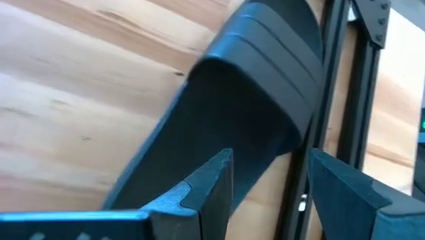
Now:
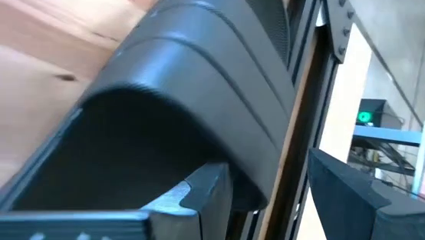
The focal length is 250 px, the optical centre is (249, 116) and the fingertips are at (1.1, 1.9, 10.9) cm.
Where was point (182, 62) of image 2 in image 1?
[235, 45]
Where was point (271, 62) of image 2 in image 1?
[299, 47]
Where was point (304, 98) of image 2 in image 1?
[351, 86]
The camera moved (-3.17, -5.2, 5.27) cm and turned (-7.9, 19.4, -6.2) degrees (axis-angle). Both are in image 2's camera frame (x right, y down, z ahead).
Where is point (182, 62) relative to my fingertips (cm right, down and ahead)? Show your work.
Same point in image 1: (235, 45)
Lens distortion: small
With the camera's turn undone = (235, 45) rotated by (7.9, -19.4, 6.2) degrees = (153, -8)
Shift in y = -8 - 62 = -70 px
Pixels from centre = -8 - 116 = -124 px
Depth = (focal length × move down - pixels from centre × move ahead) / shift = (250 × (-5.2) - (-124) × 5.27) / (-70) = (-1300 - (-653.48)) / (-70) = -646.52 / (-70) = 9.2 cm
Right of the camera = (x - centre x) × depth / focal length = (182 - 249) × 9.2 / 250 = -2.5 cm
Down from the camera = (y - centre y) × depth / focal length = (62 - 116) × 9.2 / 250 = -2.0 cm
Offset = (right, down, depth) - fingertips = (-2.5, -2.0, 9.2) - (1.1, 1.9, 10.9) = (-3.6, -3.9, -1.7) cm
Between the fingers? no
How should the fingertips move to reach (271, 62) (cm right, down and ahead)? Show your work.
Same point in image 1: (299, 47)
Lens distortion: small
With the camera's turn undone = (299, 47) rotated by (7.9, -19.4, 6.2) degrees = (223, 11)
Shift in y = 11 - 62 = -51 px
Pixels from centre = 11 - 116 = -105 px
Depth = (focal length × move down - pixels from centre × move ahead) / shift = (250 × (-5.2) - (-105) × 5.27) / (-51) = (-1300 - (-553.35)) / (-51) = -746.65 / (-51) = 14.6 cm
Right of the camera = (x - centre x) × depth / focal length = (271 - 249) × 14.6 / 250 = 1.3 cm
Down from the camera = (y - centre y) × depth / focal length = (62 - 116) × 14.6 / 250 = -3.2 cm
Offset = (right, down, depth) - fingertips = (1.3, -3.2, 14.6) - (1.1, 1.9, 10.9) = (0.2, -5.1, 3.7) cm
Between the fingers? no
